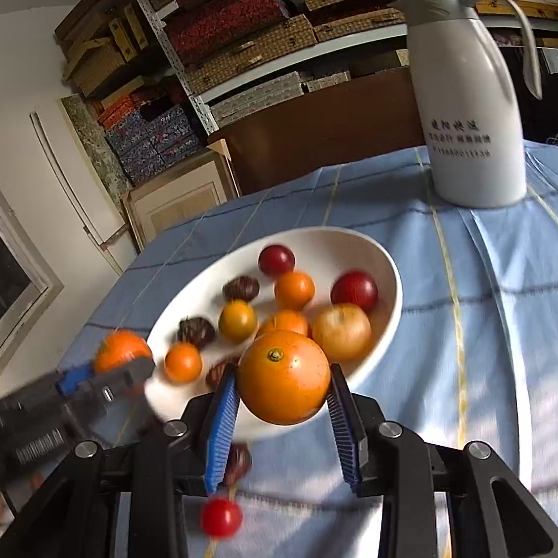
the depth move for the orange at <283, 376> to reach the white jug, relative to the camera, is farther
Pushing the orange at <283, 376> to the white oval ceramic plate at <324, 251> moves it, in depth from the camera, farther
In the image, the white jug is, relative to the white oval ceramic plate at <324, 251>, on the right.
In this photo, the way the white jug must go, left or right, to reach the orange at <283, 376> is left.
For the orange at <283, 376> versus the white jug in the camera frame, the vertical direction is down.
